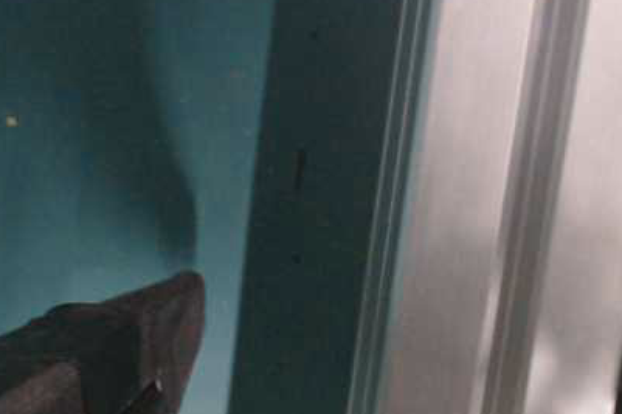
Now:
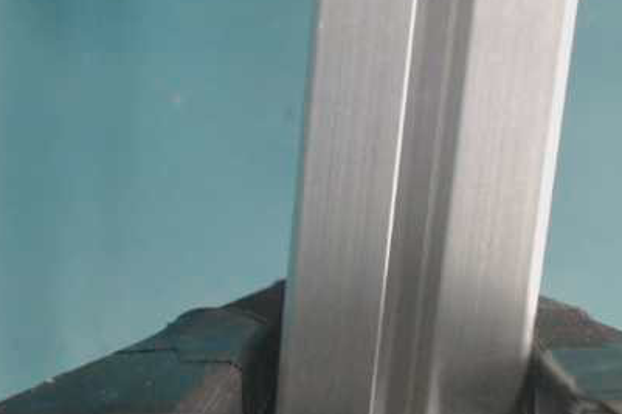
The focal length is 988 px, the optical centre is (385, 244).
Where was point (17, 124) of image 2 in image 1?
out of view
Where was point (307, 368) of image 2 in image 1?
moved
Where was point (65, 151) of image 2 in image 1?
out of view
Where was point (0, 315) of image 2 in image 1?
out of view
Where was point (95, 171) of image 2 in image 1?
out of view
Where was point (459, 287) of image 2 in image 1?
moved
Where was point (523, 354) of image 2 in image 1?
moved
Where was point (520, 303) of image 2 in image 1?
moved
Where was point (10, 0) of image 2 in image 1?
out of view
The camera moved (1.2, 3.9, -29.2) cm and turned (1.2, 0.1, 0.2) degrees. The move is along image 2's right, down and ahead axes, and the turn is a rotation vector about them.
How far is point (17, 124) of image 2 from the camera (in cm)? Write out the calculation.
Same point in image 1: out of view, so can't triangulate
Depth ≈ 38.8 cm
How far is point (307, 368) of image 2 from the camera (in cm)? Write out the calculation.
Same point in image 1: it moved, so can't triangulate
Depth ≈ 11.6 cm
